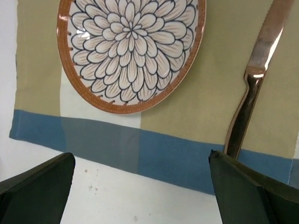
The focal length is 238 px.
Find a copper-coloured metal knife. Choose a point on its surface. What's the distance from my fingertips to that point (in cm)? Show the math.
Where the fingertips would meet: at (141, 156), depth ≈ 14.9 cm
Copper-coloured metal knife: at (256, 71), depth ≈ 23.6 cm
Ahead = object depth − fingertip depth = 23.6 − 14.9 = 8.7 cm
Right of the fingertips ≈ 11.3 cm
Down from the fingertips ≈ -7.5 cm
Total distance = √(ahead² + right² + down²) = √(8.7² + 11.3² + (-7.5)²) = 16.1 cm
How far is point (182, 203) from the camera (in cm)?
30.0
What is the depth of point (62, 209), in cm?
13.1
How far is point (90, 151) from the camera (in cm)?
36.2
